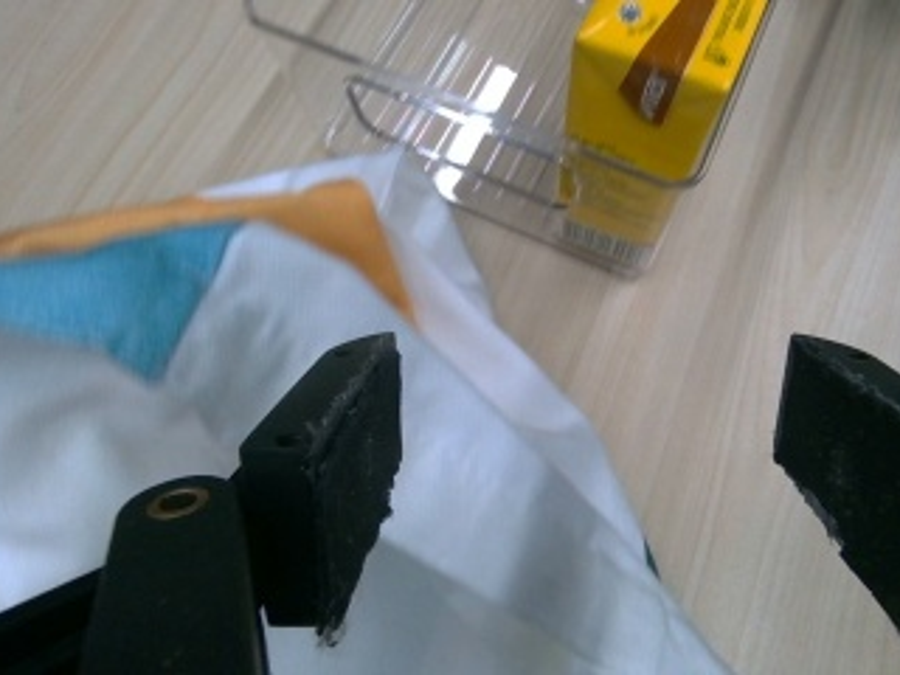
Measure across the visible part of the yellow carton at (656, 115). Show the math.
Physical size ≈ 3.9 cm
Edge pixels: (573, 76), (708, 139)
Apparent size = √((708 - 573)² + (139 - 76)²) = 149 px
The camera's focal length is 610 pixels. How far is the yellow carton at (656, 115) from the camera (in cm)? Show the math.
Distance = focal length × physical size / apparent size = 610 × 3.9 / 149 = 16.0 cm
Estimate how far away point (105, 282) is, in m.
0.10
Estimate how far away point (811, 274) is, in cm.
25.6
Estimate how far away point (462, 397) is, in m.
0.15
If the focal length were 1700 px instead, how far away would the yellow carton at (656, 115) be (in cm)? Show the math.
Distance = focal length × physical size / apparent size = 1700 × 3.9 / 149 = 44.5 cm
